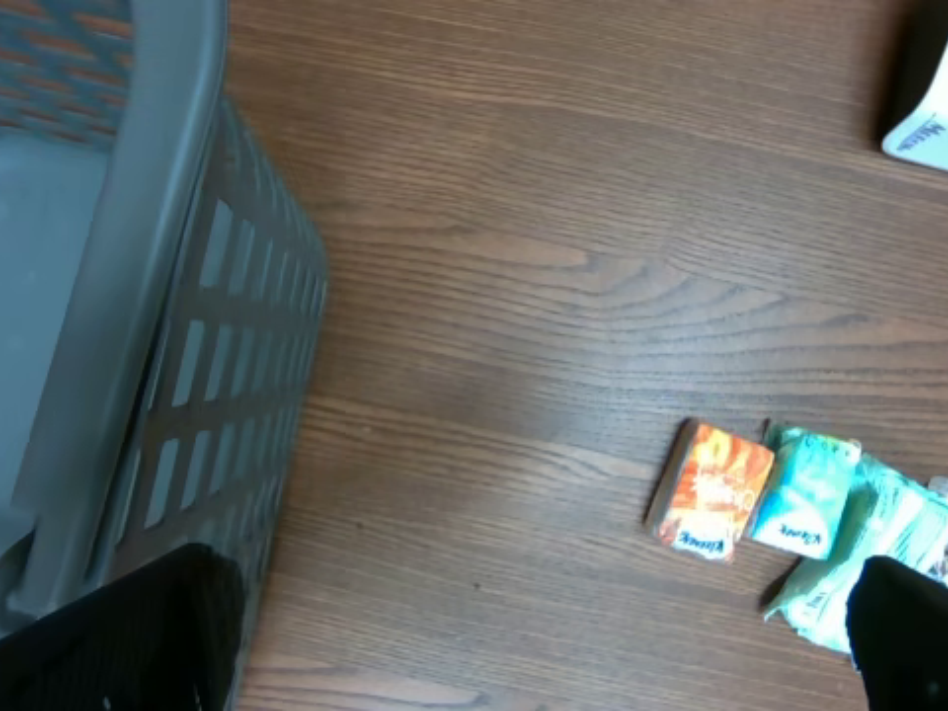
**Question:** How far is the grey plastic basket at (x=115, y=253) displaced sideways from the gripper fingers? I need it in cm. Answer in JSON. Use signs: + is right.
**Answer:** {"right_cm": -7.6}

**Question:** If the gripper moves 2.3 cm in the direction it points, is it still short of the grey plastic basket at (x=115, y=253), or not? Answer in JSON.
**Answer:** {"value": true}

